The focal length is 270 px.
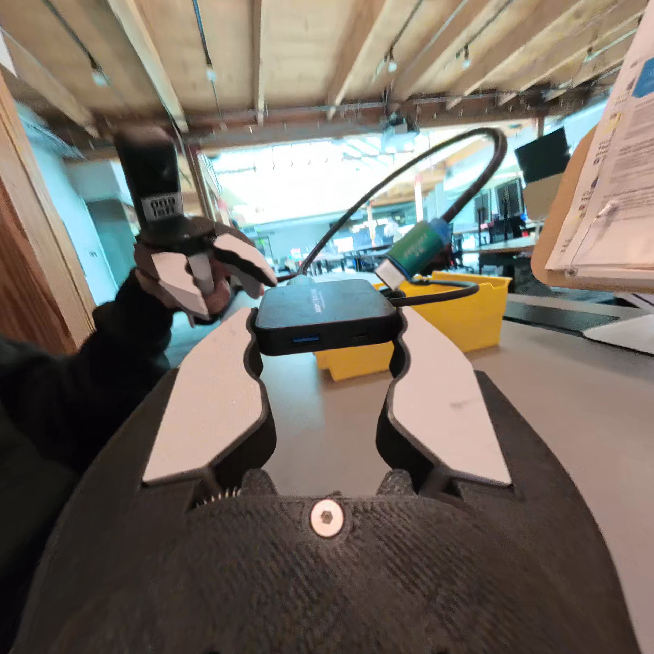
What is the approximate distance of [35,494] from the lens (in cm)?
23.1

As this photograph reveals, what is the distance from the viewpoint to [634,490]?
180 millimetres

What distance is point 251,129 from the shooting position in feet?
15.21

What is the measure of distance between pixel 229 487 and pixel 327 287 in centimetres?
10.5

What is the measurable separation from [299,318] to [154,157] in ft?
0.77

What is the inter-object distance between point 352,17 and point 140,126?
4556 millimetres

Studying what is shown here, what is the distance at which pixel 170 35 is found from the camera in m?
2.98

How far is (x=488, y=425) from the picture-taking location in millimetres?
71

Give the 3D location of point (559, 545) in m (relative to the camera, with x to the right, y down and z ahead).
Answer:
(0.042, 0.040, 0.050)

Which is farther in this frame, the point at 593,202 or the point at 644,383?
the point at 593,202

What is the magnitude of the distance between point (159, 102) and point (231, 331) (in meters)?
5.54

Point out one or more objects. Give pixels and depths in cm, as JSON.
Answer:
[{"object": "grey tabletop", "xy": [530, 407], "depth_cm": 27.5}]

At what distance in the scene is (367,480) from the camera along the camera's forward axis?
22.4 centimetres

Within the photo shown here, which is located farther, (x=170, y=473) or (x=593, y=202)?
(x=593, y=202)

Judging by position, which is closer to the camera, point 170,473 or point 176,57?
point 170,473

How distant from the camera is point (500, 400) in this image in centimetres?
7.9

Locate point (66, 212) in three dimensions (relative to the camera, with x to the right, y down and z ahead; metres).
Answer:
(-3.676, -1.621, 3.868)

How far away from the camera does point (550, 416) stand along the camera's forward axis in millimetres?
258
